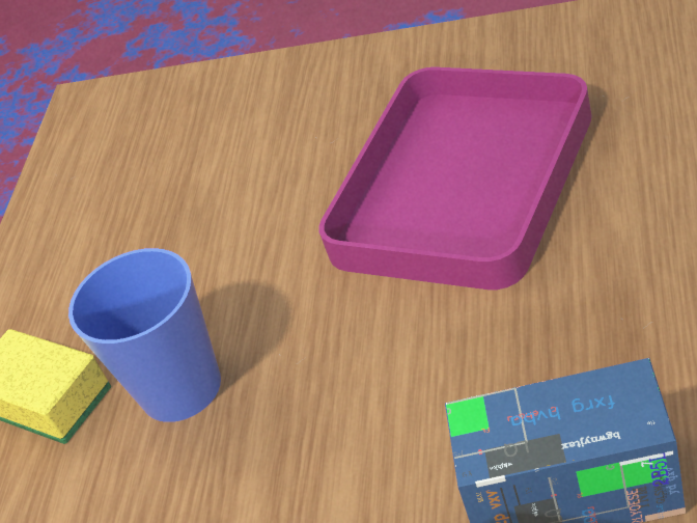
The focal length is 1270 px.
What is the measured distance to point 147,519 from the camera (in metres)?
0.873

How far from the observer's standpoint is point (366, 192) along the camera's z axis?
3.452ft

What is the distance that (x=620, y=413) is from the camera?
0.741 m

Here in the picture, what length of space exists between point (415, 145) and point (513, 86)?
9.8 cm

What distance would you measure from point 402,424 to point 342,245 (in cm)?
16.5

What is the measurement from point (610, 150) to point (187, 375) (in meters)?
0.383

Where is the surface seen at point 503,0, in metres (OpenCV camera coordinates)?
(0.295, -0.496, 2.414)

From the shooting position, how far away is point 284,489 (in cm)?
86.1

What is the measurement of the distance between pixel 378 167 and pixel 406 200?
2.11 inches

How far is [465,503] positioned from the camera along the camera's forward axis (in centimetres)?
74.6

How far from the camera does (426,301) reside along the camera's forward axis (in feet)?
3.119

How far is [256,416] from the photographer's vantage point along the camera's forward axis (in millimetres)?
914

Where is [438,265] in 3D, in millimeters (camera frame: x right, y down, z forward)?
(67, 3, 945)

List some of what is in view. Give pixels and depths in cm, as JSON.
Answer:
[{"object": "cup", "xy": [159, 355], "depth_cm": 87.0}, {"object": "box", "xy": [568, 450], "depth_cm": 73.2}, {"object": "sponge", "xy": [37, 385], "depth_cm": 93.9}, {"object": "tray", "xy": [458, 176], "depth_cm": 103.6}]

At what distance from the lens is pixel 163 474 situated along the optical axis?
89.8 cm
